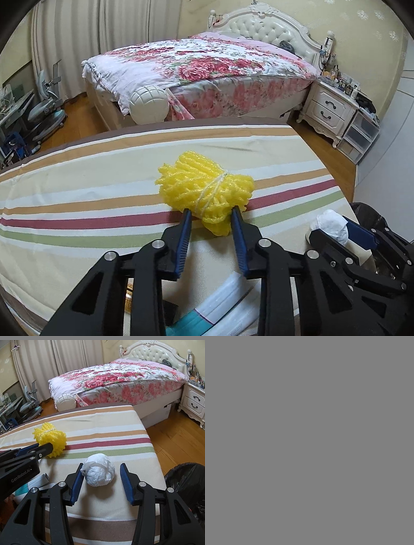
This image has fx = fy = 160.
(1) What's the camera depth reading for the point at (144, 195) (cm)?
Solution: around 15.0 cm
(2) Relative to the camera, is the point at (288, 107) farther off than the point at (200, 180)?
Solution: yep
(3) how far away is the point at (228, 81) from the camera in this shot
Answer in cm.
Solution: around 49.0 cm
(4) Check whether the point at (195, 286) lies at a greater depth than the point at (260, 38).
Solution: nope
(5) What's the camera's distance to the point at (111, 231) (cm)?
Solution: around 12.1 cm
